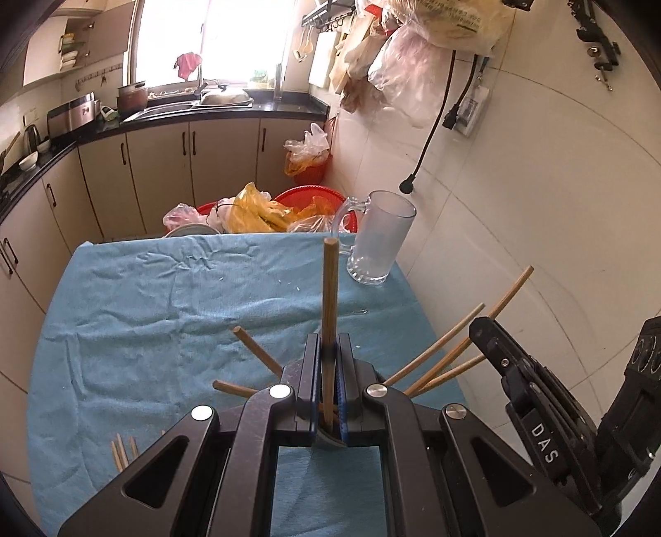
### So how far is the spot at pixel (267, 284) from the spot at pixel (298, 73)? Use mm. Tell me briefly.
About 1593 millimetres apart.

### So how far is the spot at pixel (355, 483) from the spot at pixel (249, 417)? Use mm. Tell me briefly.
About 261 millimetres apart.

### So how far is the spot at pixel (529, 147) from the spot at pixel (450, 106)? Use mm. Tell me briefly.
About 212 millimetres apart.

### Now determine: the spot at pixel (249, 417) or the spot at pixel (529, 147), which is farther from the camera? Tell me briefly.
The spot at pixel (529, 147) is farther.

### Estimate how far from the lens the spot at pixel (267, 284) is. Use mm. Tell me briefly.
Close to 406 millimetres.

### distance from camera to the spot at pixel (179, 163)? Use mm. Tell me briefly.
The depth is 1082 millimetres.

